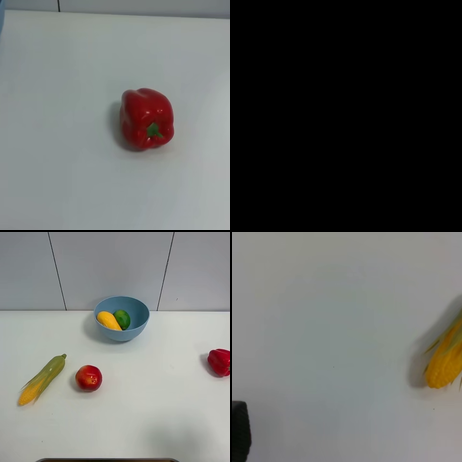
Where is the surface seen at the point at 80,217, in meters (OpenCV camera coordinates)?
(-0.041, 0.124, 0.390)

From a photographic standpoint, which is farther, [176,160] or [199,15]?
[199,15]

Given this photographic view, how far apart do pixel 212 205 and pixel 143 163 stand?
0.330 ft

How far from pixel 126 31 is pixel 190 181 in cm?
34.0

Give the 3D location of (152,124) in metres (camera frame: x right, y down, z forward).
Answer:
(0.050, 0.012, 0.432)

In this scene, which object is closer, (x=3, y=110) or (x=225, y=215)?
(x=225, y=215)

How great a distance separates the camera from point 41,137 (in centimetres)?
46.6

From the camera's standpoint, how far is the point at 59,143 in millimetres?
460

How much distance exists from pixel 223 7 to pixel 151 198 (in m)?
0.441

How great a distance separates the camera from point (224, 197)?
0.412m

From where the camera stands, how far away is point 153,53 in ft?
1.962

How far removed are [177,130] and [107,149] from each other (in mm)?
109

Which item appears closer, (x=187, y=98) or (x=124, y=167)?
(x=124, y=167)

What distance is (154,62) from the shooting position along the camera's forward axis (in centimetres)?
58.1

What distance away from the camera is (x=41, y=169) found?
1.414 feet

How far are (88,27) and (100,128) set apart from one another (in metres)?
0.258

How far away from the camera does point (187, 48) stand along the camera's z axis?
1.995 feet

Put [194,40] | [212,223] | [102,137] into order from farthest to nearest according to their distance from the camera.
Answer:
[194,40] > [102,137] > [212,223]

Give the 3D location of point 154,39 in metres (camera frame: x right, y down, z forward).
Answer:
(0.076, -0.145, 0.626)

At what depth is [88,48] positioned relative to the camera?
60.4 cm

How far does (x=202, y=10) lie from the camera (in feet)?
2.188

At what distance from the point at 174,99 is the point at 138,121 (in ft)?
0.402

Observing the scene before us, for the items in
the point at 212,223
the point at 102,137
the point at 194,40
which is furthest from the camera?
the point at 194,40
